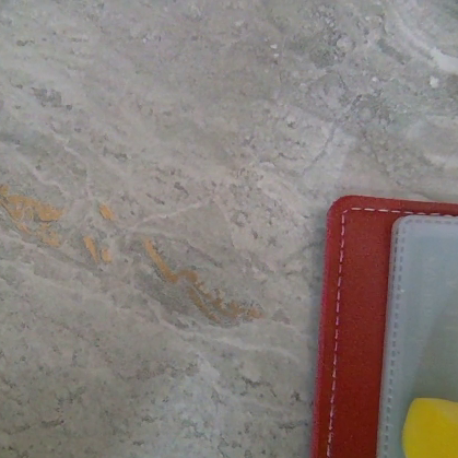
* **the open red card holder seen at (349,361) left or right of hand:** right
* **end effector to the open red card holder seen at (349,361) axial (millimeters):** 12
